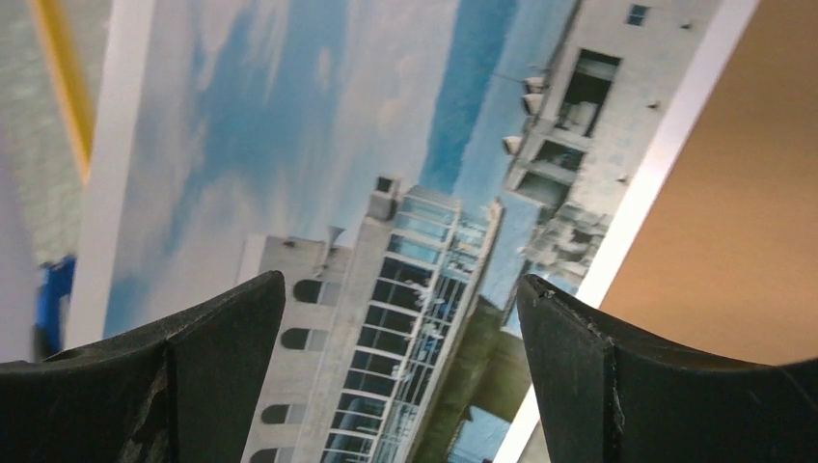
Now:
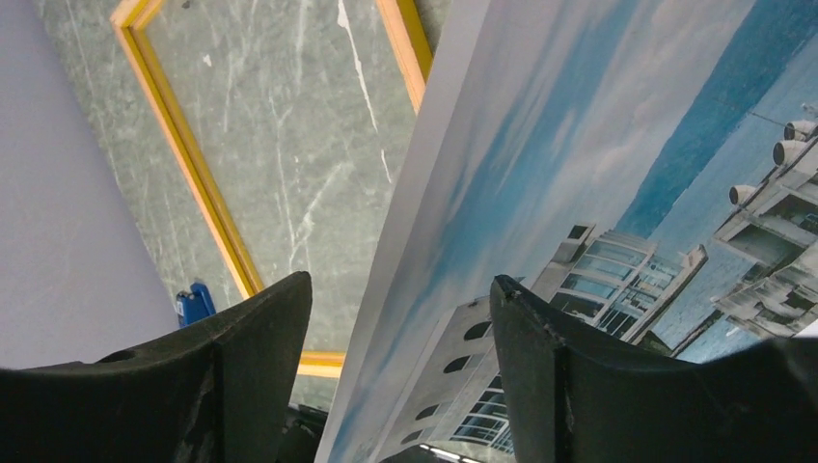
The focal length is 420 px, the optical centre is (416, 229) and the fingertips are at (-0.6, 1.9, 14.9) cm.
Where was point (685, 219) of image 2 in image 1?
[476, 173]
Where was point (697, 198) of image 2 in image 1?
[480, 151]
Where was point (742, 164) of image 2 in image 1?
[503, 118]
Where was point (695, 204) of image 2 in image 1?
[480, 157]
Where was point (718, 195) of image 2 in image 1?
[494, 147]
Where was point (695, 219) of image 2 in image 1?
[484, 172]
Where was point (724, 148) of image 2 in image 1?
[485, 104]
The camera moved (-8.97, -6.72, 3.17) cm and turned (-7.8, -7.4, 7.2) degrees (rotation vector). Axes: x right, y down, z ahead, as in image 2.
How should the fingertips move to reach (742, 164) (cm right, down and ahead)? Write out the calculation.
Same point in image 1: (503, 118)
Lens distortion: small
With the camera's turn undone = (503, 118) rotated by (7.8, 7.4, -7.2) degrees = (547, 34)
Disparity in x = 547 − 742 = -195 px
Pixels from centre = 547 − 416 = 131 px
Depth = (focal length × move right − pixels from centre × move ahead) ÷ disparity = (420 × (-8.97) − 131 × 3.17) ÷ (-195) = (-3767.4 − 415.27) ÷ (-195) = -4182.67 ÷ (-195) = 21.4 cm
Right of the camera ≈ 16.8 cm
Down from the camera ≈ -3.4 cm
Offset = (right, down, depth) − fingertips = (16.8, -3.4, 21.4) − (-0.6, 1.9, 14.9) = (17.4, -5.3, 6.5) cm
Is that point where the fingertips would close? no
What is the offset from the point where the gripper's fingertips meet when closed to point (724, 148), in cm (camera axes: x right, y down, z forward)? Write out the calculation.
Same point in image 1: (485, 104)
Lens distortion: small
With the camera's turn undone = (485, 104) rotated by (7.8, 7.4, -7.2) degrees = (526, 22)
Disparity in x = 526 − 724 = -198 px
Pixels from centre = 526 − 416 = 110 px
Depth = (focal length × move right − pixels from centre × move ahead) ÷ disparity = (420 × (-8.97) − 110 × 3.17) ÷ (-198) = (-3767.4 − 348.7) ÷ (-198) = -4116.1 ÷ (-198) = 20.8 cm
Right of the camera ≈ 15.5 cm
Down from the camera ≈ -4.1 cm
Offset = (right, down, depth) − fingertips = (15.5, -4.1, 20.8) − (-0.6, 1.9, 14.9) = (16.1, -6.0, 5.9) cm
Is that point where the fingertips would close? no
